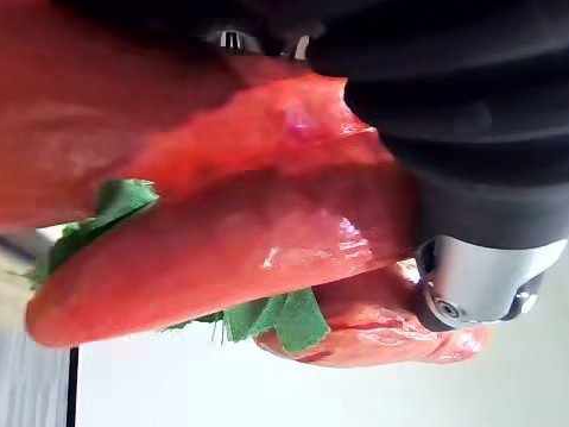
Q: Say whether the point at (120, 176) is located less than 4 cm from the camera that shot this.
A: No
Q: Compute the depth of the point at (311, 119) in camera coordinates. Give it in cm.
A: Around 9.3 cm
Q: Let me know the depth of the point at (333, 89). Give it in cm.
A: Around 9.1 cm
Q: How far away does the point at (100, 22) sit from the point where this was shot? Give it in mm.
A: Around 72 mm
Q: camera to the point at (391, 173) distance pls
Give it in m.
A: Around 0.095 m
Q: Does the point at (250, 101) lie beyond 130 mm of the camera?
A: No
